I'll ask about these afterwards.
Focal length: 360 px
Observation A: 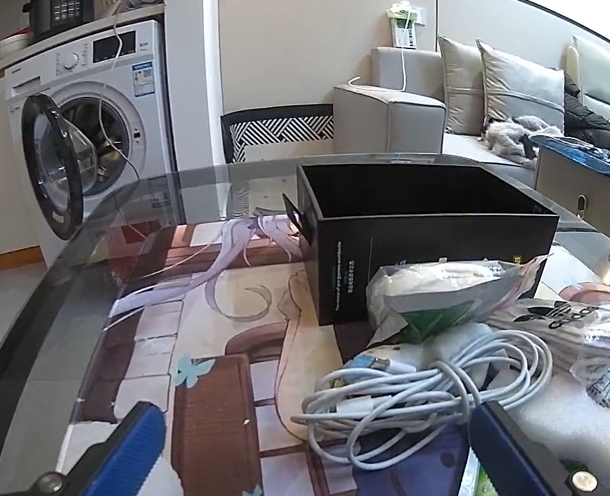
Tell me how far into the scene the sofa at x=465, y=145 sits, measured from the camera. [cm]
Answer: Around 123.8 cm.
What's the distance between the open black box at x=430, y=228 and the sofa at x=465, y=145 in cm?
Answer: Around 121.8 cm.
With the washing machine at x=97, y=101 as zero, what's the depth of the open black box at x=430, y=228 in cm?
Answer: Around -77.4 cm.
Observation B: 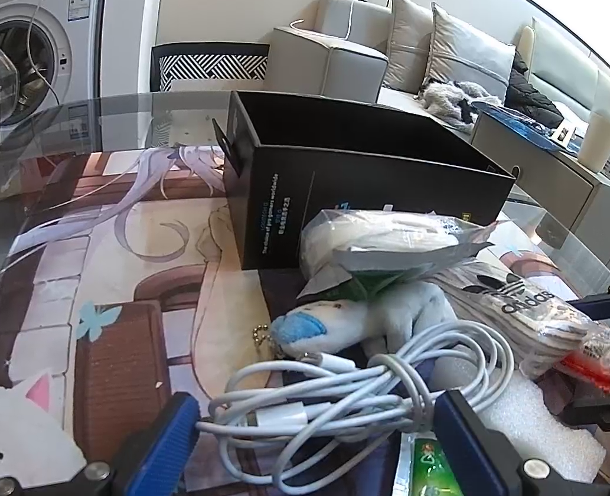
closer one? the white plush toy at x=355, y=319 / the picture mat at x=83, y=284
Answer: The white plush toy.
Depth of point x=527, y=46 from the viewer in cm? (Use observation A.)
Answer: Around 153.2 cm.
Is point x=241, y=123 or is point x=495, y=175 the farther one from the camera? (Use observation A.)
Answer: Point x=241, y=123.
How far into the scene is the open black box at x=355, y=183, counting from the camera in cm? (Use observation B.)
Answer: Around 18.9 cm.
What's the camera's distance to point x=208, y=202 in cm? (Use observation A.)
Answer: Around 45.3 cm.
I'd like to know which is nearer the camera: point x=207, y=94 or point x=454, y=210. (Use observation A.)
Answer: Point x=454, y=210.
